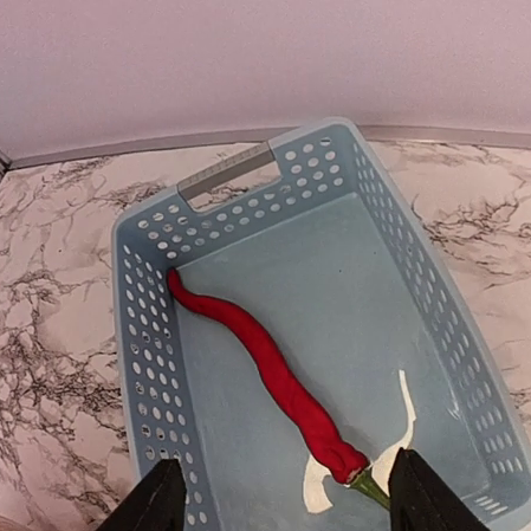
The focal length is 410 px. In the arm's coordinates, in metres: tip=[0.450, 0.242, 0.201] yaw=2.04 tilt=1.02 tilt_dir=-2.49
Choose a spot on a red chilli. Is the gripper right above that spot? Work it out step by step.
Red chilli: at (332, 452)
Where the gripper would land: (357, 480)
Error right in the picture ~ -0.016 m
Error up in the picture ~ 0.020 m
Picture right, in the arm's axes = (cos(yaw), sin(yaw)) = (cos(2.04), sin(2.04)) = (-0.452, 0.892)
Picture up, in the arm's axes = (-sin(yaw), cos(yaw)) = (-0.892, -0.452)
Move = error right * picture right + error up * picture up = -0.016 * (-0.452, 0.892) + 0.020 * (-0.892, -0.452) = (-0.011, -0.023) m
Target = tip + move = (0.450, 0.242) + (-0.011, -0.023) = (0.439, 0.219) m
Distance to move = sqrt((-0.011)**2 + (-0.023)**2) = 0.025 m
Lined up (within 0.02 m)? 0.025 >= 0.02, so no
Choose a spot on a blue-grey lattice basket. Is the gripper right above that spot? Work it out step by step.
Blue-grey lattice basket: at (323, 251)
Where the gripper would land: (357, 480)
Error right in the picture ~ -0.016 m
Error up in the picture ~ 0.183 m
Picture right, in the arm's axes = (cos(yaw), sin(yaw)) = (cos(2.04), sin(2.04)) = (-0.452, 0.892)
Picture up, in the arm's axes = (-sin(yaw), cos(yaw)) = (-0.892, -0.452)
Move = error right * picture right + error up * picture up = -0.016 * (-0.452, 0.892) + 0.183 * (-0.892, -0.452) = (-0.156, -0.097) m
Target = tip + move = (0.450, 0.242) + (-0.156, -0.097) = (0.294, 0.145) m
Distance to move = sqrt((-0.156)**2 + (-0.097)**2) = 0.184 m
Lined up (within 0.02 m)? 0.184 >= 0.02, so no
